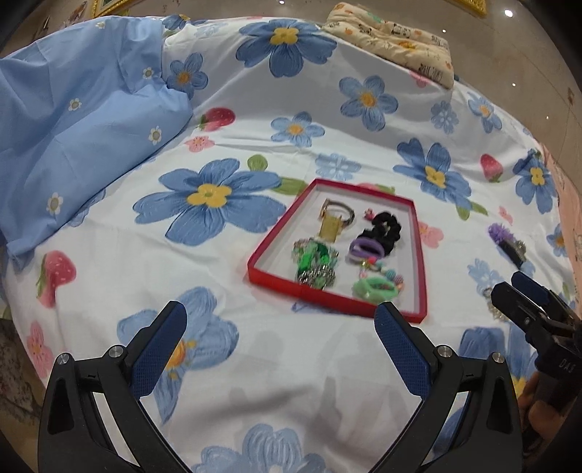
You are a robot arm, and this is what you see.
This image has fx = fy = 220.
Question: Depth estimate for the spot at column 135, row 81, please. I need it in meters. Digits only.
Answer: 0.472

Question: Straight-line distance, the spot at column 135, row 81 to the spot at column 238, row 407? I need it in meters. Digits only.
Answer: 0.838

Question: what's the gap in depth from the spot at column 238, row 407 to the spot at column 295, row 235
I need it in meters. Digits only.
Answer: 0.214

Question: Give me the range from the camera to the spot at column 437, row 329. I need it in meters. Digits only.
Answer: 0.173

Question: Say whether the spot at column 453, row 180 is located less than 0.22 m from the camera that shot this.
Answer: no

